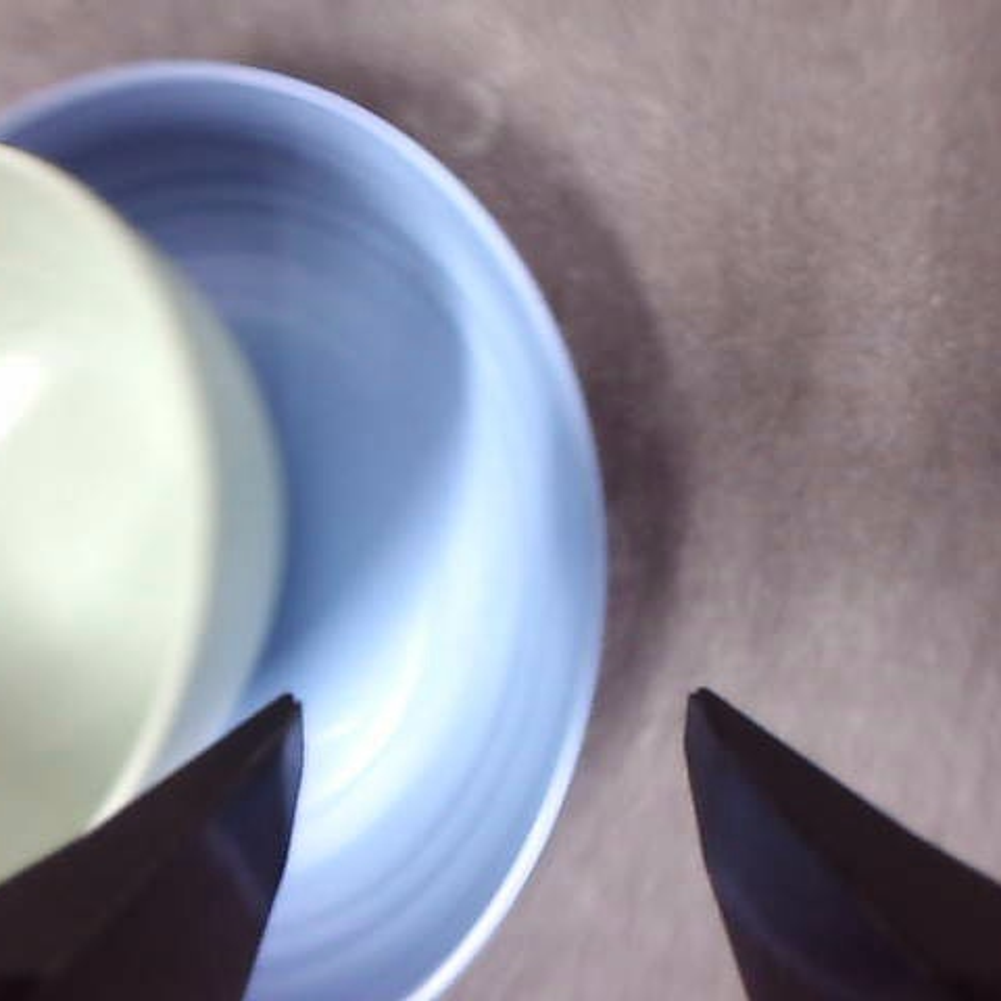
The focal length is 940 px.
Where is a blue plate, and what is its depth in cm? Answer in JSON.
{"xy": [438, 635], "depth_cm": 18.8}
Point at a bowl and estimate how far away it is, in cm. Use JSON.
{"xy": [49, 505], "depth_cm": 22.5}
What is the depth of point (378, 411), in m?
0.20
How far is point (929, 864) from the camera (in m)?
0.08
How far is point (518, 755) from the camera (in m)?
0.17
